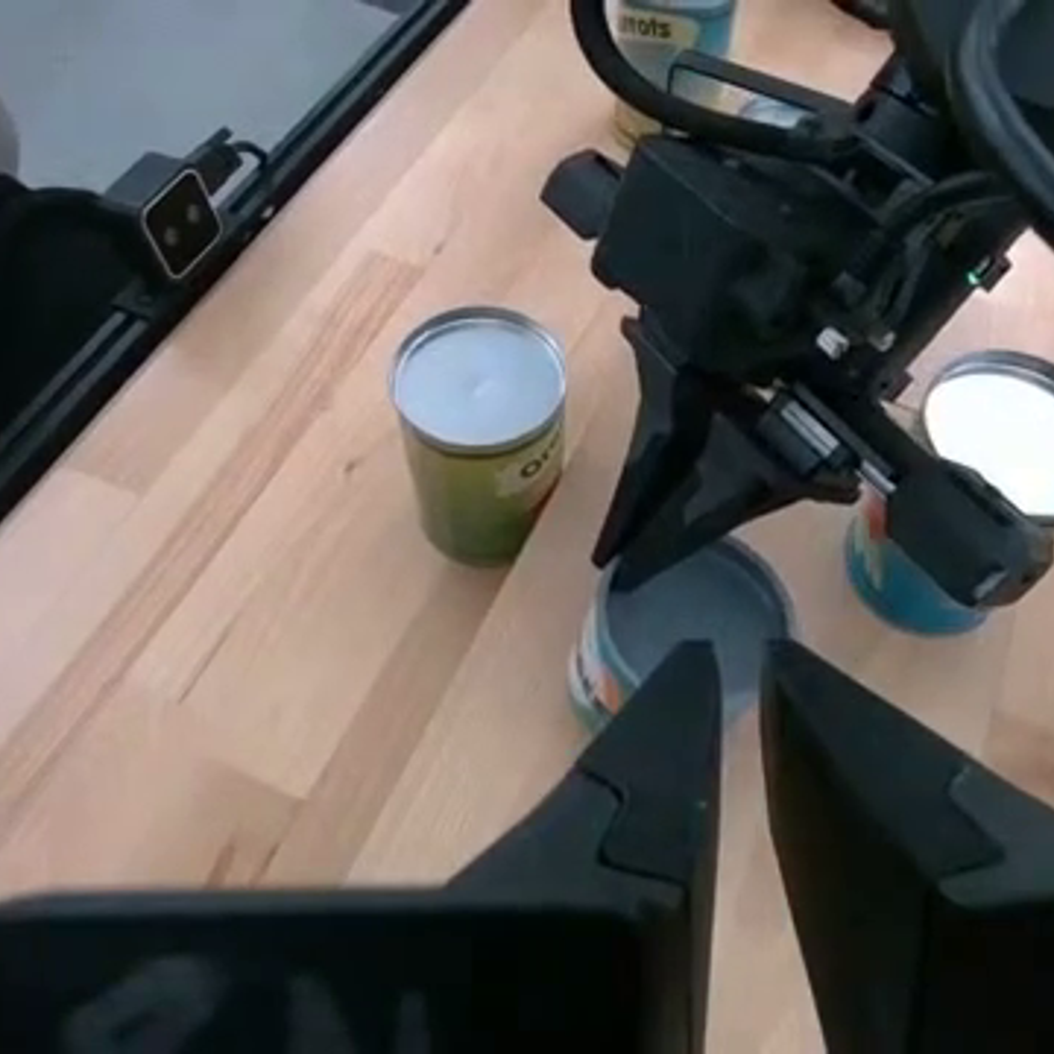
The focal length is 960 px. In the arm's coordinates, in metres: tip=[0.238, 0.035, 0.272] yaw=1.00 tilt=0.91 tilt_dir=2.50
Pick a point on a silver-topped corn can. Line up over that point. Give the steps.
Silver-topped corn can: at (1014, 423)
Going straight down, the gripper lands at: (612, 980)
Gap right in the picture ≈ 0.126 m
Gap up in the picture ≈ 0.157 m
Picture right, in the arm's axes = (cos(yaw), sin(yaw)) = (cos(1.00), sin(1.00)) = (0.540, 0.841)
Picture up, in the arm's axes = (-sin(yaw), cos(yaw)) = (-0.841, 0.540)
Move = gap right × picture right + gap up × picture up = 0.126 × (0.540, 0.841) + 0.157 × (-0.841, 0.540) = (-0.064, 0.191) m
New position = tip + move = (0.238, 0.035) + (-0.064, 0.191) = (0.174, 0.226) m
Distance to move = √((-0.064)² + 0.191²) = 0.201 m
Lined up before moving (within 0.02 m)? 0.201 ≥ 0.02, so no
